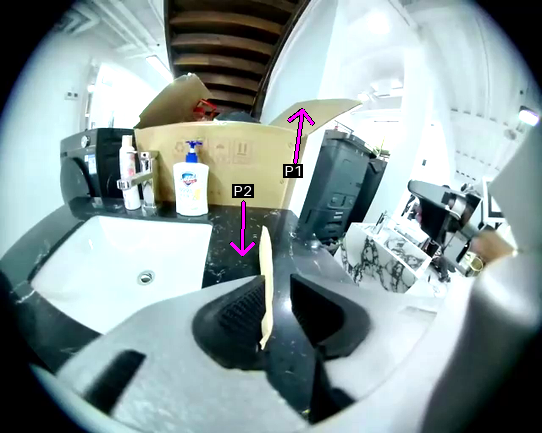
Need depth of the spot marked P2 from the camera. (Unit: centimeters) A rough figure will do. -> 25 centimetres
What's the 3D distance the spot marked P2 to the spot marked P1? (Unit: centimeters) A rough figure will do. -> 69 centimetres
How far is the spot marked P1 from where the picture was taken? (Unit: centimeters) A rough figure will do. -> 52 centimetres
